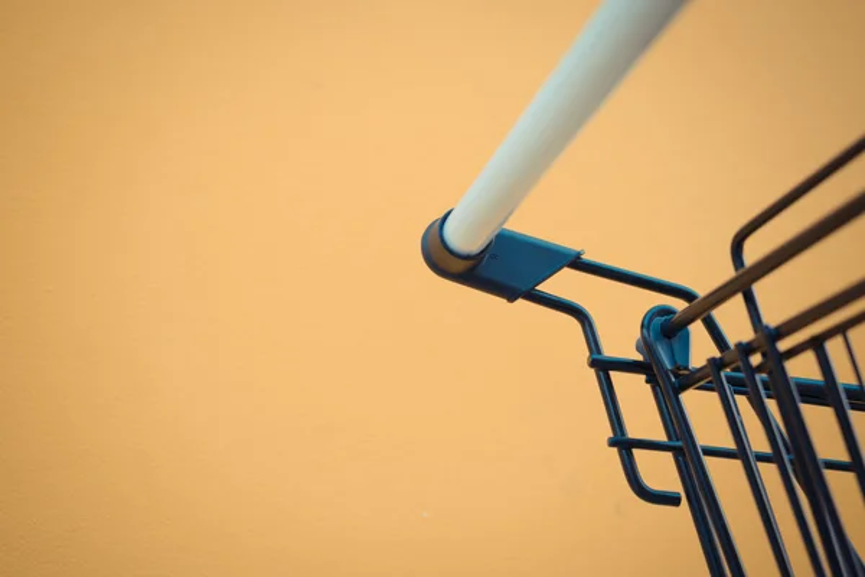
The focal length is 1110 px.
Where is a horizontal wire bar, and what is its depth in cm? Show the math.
Location: (714, 452)
Edge pixels: (607, 440), (852, 466)
Size in the image = √((852 − 607)² + (466 − 440)²) = 246 px
True size ≈ 18.7 cm
Depth = focal length × true size ÷ size in the image = 1110 × 18.7 ÷ 246 = 84.4 cm
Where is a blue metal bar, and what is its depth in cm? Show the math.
Location: (607, 398)
Edge pixels: (552, 294), (656, 502)
Size in the image = √((656 − 552)² + (502 − 294)²) = 233 px
True size ≈ 17.9 cm
Depth = focal length × true size ÷ size in the image = 1110 × 17.9 ÷ 233 = 85.3 cm
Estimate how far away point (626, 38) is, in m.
0.58
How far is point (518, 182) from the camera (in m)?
0.66
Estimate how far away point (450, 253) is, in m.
0.78
